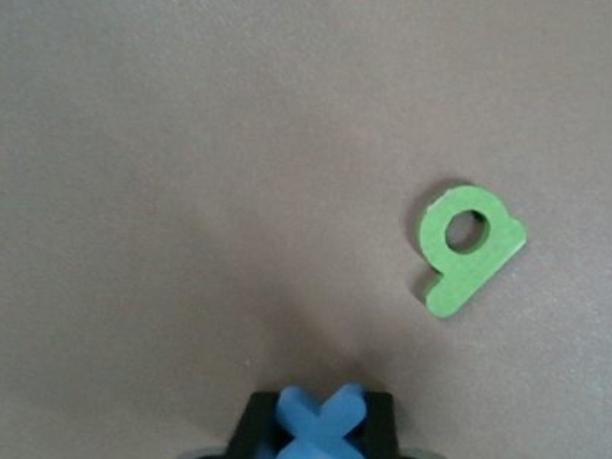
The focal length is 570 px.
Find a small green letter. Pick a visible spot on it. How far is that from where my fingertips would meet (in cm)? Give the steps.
Where the fingertips would meet: at (320, 447), depth ~ 16.4 cm
Small green letter: at (464, 269), depth ~ 14.3 cm
Forward = object depth - fingertip depth = 14.3 - 16.4 = -2.1 cm
Right of the fingertips ~ 3.7 cm
Down from the fingertips ~ -5.3 cm
Distance = sqrt(forward**2 + right**2 + down**2) = sqrt((-2.1)**2 + 3.7**2 + (-5.3)**2) = 6.8 cm
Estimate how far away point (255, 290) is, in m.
0.151
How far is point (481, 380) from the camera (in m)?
0.154
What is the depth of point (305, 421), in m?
0.147
